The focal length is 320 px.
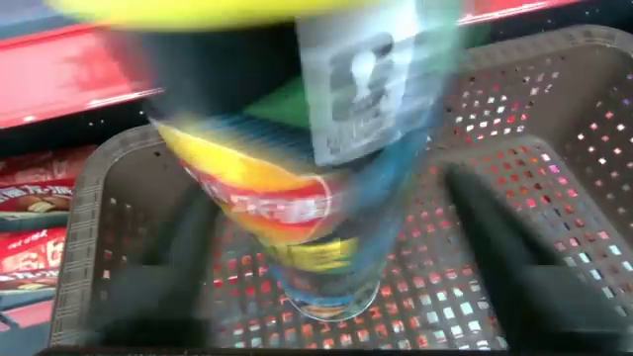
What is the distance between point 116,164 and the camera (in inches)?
7.91

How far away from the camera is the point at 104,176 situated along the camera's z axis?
0.647 ft

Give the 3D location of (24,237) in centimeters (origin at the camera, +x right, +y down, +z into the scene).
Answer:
(-40.9, 8.5, 44.5)

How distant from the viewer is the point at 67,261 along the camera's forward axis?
6.90 inches

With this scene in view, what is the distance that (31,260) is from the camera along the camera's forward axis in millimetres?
426

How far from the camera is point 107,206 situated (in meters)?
0.195

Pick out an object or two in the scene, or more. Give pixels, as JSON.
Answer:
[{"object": "can", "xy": [307, 189]}]

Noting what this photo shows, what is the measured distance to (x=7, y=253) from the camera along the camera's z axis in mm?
436

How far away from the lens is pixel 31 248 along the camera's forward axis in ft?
1.430

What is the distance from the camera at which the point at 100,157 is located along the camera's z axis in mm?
201

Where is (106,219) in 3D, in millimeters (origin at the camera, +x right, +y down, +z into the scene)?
(-127, 26, 193)
